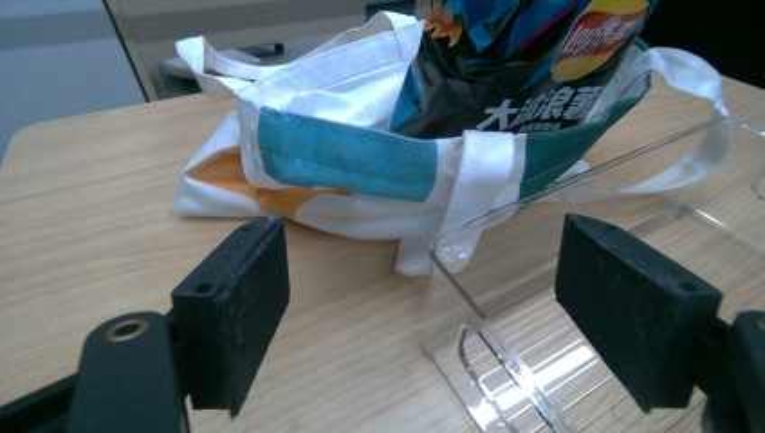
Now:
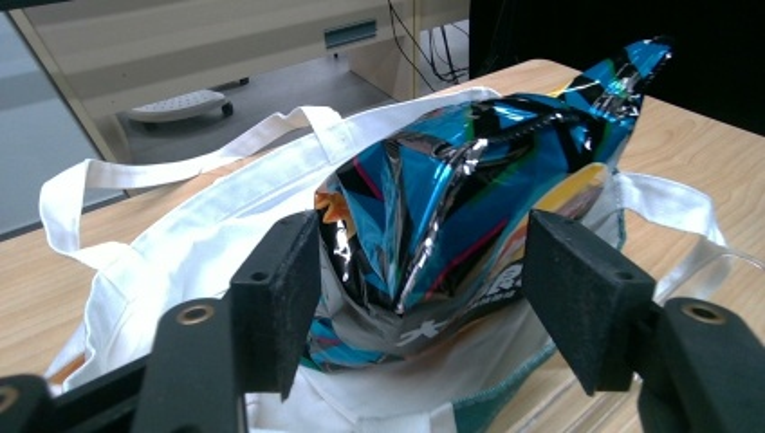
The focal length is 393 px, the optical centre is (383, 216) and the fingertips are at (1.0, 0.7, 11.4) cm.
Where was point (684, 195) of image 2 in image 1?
[700, 67]
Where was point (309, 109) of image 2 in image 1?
[390, 14]
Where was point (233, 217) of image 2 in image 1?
[322, 89]
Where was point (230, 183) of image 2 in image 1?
[323, 59]
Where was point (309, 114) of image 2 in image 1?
[391, 17]
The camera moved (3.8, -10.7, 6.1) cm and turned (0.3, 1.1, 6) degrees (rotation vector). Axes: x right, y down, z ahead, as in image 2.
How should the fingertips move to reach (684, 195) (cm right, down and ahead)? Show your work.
Match in image 1: (700, 67)
Lens distortion: small
With the camera's turn undone = (700, 67) rotated by (-0.3, -1.1, -6) degrees = (670, 40)
Shift in y = 40 - 195 = -155 px
Pixels from centre = 40 - 216 = -176 px
Depth = (focal length × move down - pixels from centre × move ahead) / shift = (393 × (-10.7) - (-176) × 6.1) / (-155) = (-4205.1 - (-1073.6)) / (-155) = -3131.5 / (-155) = 20.2 cm
Right of the camera ≈ 15.7 cm
Down from the camera ≈ -1.1 cm
Offset = (right, down, depth) - fingertips = (15.7, -1.1, 20.2) - (1.0, 0.7, 11.4) = (14.7, -1.8, 8.8) cm
Between the fingers? no
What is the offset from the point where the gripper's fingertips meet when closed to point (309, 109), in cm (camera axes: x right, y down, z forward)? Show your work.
Match in image 1: (390, 14)
Lens distortion: small
With the camera's turn undone = (390, 14) rotated by (-0.3, -1.1, -6) degrees = (361, 17)
Shift in y = 17 - 109 = -92 px
Pixels from centre = 17 - 216 = -199 px
Depth = (focal length × move down - pixels from centre × move ahead) / shift = (393 × (-10.7) - (-199) × 6.1) / (-92) = (-4205.1 - (-1213.9)) / (-92) = -2991.2 / (-92) = 32.5 cm
Right of the camera = (x - centre x) × depth / focal length = (309 - 383) × 32.5 / 393 = -6.1 cm
Down from the camera = (y - centre y) × depth / focal length = (109 - 216) × 32.5 / 393 = -8.8 cm
Offset = (right, down, depth) - fingertips = (-6.1, -8.8, 32.5) - (1.0, 0.7, 11.4) = (-7.1, -9.5, 21.1) cm
Between the fingers? no
